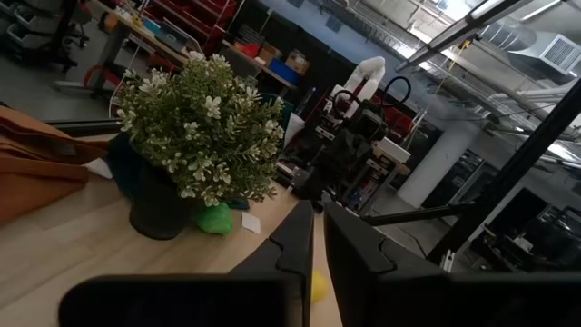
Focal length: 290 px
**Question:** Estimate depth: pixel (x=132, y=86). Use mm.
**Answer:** Approximately 284 mm.

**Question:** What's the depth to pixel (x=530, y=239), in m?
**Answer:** That's 4.392 m.

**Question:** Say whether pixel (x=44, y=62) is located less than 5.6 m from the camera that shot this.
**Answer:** Yes

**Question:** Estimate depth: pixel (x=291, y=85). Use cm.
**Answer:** Roughly 495.3 cm.

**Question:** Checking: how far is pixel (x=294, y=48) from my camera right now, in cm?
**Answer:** 492.8 cm from the camera.

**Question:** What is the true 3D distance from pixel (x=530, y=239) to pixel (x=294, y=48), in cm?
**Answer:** Approximately 474.0 cm.

